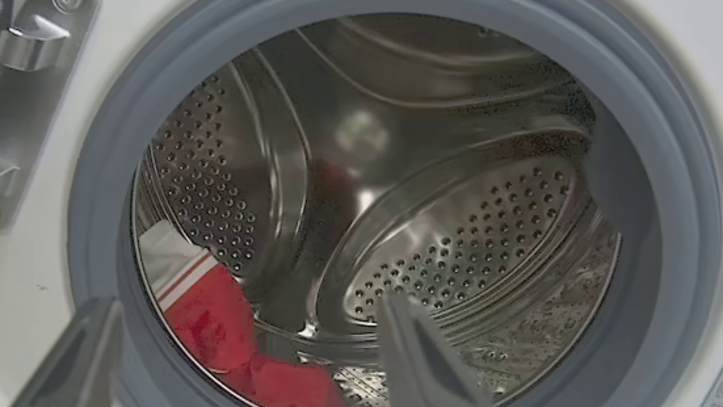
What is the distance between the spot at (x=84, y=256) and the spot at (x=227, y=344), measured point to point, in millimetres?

198 mm

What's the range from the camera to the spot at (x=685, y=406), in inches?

14.7 in

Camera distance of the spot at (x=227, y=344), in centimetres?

51.6 cm

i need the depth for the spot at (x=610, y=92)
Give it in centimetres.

31.8 cm

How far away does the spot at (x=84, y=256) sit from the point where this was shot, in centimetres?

34.4 cm

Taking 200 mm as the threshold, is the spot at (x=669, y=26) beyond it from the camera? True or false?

true

